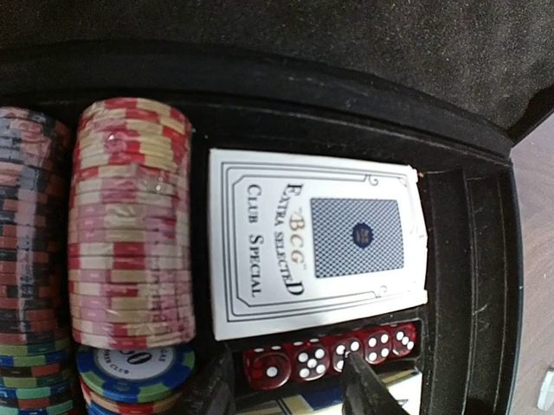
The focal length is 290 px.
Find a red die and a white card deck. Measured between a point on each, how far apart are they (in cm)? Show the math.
Red die: at (266, 365), depth ≈ 9.8 cm
White card deck: at (318, 238), depth ≈ 10.2 cm
Gap across the image ≈ 5.1 cm
Depth gap = 10.2 - 9.8 = 0.4 cm
Straight-line distance = √(gap across the image² + depth gap²) = √(5.1² + 0.4²) = 5.1 cm
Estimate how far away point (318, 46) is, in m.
0.095
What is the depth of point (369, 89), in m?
0.107
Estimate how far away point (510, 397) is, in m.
0.136
